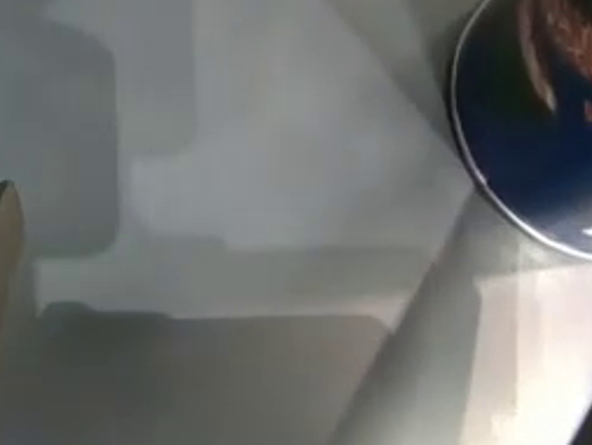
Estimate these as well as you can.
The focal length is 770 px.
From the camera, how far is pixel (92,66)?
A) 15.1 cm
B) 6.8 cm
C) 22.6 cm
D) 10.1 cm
A

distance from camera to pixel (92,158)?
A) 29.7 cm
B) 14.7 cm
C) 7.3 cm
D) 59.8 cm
B

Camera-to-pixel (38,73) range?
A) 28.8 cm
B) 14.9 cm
B

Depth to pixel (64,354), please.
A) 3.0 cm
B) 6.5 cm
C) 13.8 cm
C

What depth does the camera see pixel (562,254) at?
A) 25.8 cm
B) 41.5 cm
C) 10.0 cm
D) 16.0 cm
D

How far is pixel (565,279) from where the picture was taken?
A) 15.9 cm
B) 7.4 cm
A

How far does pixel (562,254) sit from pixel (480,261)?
1.8 cm

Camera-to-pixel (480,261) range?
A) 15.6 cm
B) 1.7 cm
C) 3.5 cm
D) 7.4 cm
A

